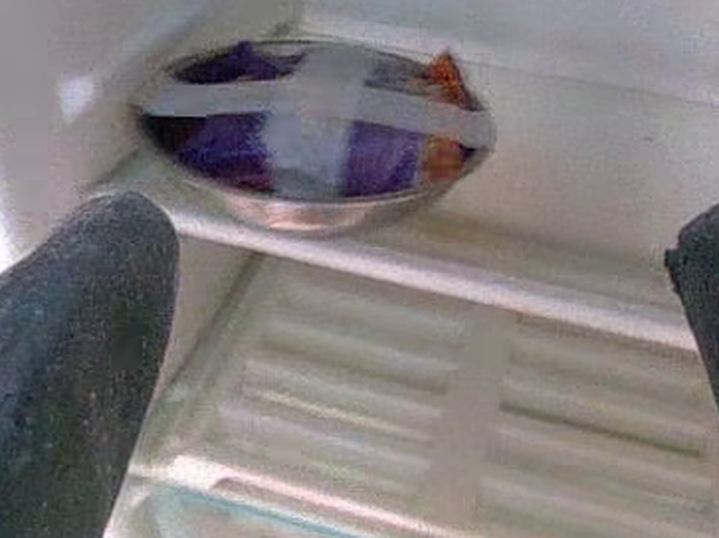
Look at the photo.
**Would you say the surface at (76, 123) sits under 0.13m away from the camera?**
No.

**0.69m: is the bowl at (309, 129) farther than that from the camera?**
No.

**Estimate how far from the lens the surface at (149, 0) is. In meters, please. No need to be exact.**
Approx. 0.33m.

